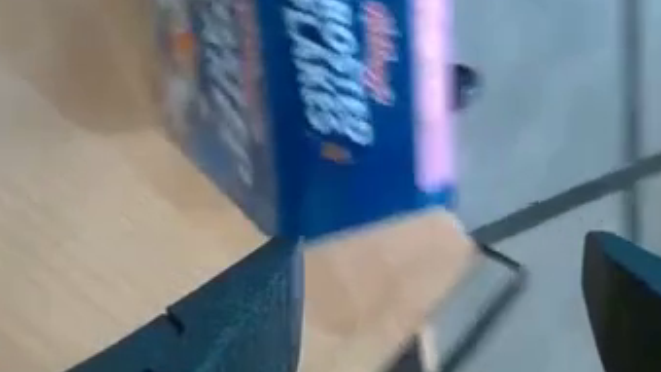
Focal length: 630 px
Operator: To point my fingers straight at the blue cereal box near <308, 41>, up or down in my image?
Robot: Up
Operator: L/R offset to the blue cereal box near <308, 41> from the tips? Measure in cm.
Robot: 2.7 cm left
Operator: How far ahead of the fingertips is the blue cereal box near <308, 41>, measured along the gripper's pointing direction? Measure in cm.
Robot: ~2.5 cm
